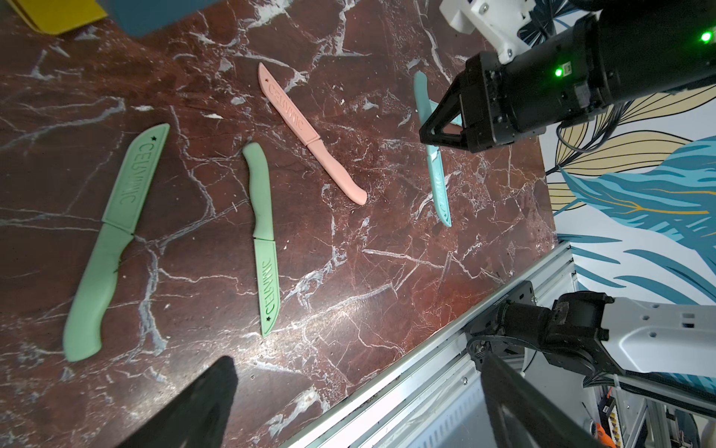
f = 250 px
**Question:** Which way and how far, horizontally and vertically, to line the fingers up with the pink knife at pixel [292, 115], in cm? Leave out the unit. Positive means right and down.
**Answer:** (-6.8, -6.3)

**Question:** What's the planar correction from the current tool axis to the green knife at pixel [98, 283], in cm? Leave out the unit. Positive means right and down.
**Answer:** (-18.5, 2.8)

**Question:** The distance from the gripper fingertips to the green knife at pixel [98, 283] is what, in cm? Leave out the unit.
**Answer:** 20.3

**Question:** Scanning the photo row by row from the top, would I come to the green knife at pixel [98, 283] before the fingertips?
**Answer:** yes

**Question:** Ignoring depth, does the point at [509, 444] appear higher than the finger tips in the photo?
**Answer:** no

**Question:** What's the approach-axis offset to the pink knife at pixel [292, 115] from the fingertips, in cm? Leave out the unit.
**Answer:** 22.1

